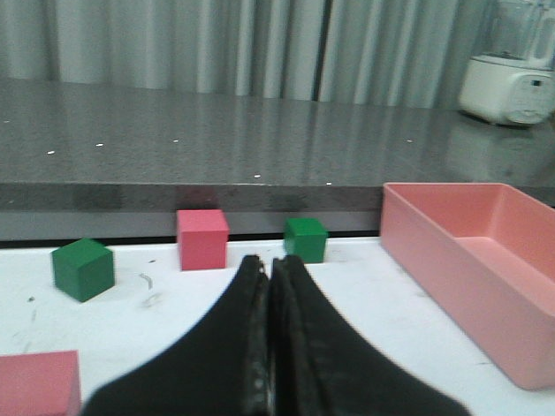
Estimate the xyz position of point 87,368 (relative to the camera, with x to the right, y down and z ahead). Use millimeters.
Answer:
(-177, 149, 413)

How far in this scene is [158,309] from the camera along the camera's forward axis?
0.500 m

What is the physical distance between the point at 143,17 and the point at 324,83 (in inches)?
20.49

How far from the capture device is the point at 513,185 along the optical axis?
759mm

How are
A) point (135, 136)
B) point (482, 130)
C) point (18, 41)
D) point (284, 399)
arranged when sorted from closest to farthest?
point (284, 399) < point (135, 136) < point (18, 41) < point (482, 130)

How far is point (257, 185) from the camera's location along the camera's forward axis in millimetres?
620

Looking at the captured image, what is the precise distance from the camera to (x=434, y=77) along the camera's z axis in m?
1.344

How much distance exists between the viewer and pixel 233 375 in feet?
0.210

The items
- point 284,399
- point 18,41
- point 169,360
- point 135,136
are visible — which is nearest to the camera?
point 169,360

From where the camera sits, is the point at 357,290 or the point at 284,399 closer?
the point at 284,399

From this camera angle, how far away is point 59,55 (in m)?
1.065

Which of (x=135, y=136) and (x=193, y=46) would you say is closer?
(x=135, y=136)

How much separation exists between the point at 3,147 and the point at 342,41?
3.035 feet

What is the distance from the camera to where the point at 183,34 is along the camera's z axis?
3.670 feet

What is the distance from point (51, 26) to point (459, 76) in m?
1.189

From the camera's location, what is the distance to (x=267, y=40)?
117.9cm

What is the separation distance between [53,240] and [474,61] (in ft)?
3.906

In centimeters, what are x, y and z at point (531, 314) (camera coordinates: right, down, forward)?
(24.4, 10.2, 42.5)

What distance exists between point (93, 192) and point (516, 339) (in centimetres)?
51.8

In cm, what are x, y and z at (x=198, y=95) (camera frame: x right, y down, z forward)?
(-20.6, -29.3, 111.9)

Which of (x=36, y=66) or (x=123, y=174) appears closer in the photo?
(x=123, y=174)

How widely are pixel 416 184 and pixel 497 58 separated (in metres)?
0.762

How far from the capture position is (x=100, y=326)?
465 mm
